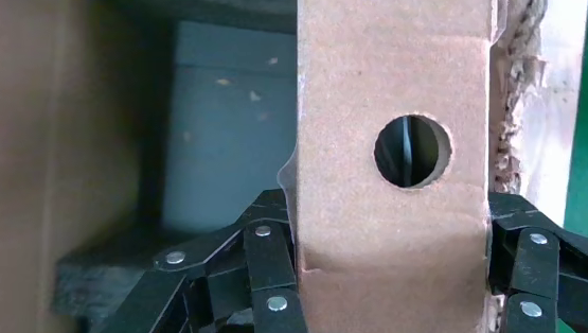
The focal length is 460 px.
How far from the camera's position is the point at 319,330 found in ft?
0.40

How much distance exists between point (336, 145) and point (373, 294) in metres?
0.04

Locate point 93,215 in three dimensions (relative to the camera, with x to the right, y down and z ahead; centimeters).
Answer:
(-15.9, 3.9, 39.5)

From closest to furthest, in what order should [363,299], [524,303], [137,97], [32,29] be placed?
[524,303], [363,299], [32,29], [137,97]

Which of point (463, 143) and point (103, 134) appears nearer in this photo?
point (463, 143)

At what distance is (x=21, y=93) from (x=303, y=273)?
0.26 m

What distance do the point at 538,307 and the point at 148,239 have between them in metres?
0.38

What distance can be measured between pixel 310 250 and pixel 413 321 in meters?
0.03

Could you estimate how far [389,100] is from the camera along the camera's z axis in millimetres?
113

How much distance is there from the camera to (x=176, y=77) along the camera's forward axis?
43.8cm

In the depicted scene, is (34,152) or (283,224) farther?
(34,152)

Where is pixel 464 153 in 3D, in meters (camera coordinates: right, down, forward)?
(0.044, -0.003, 0.114)

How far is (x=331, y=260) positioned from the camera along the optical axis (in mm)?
119

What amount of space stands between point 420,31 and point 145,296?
86 millimetres

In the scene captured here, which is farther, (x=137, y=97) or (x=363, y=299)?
(x=137, y=97)

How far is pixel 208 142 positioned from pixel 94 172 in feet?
0.33

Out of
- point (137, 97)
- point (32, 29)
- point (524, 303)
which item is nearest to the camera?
point (524, 303)

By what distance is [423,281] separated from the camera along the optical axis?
118mm

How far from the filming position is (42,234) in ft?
1.12

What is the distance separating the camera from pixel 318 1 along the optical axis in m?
0.11

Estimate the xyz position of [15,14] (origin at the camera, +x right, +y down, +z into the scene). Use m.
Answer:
(-0.159, -0.088, 0.289)

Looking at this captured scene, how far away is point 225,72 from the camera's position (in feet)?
1.43

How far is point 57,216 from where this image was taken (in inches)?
13.91
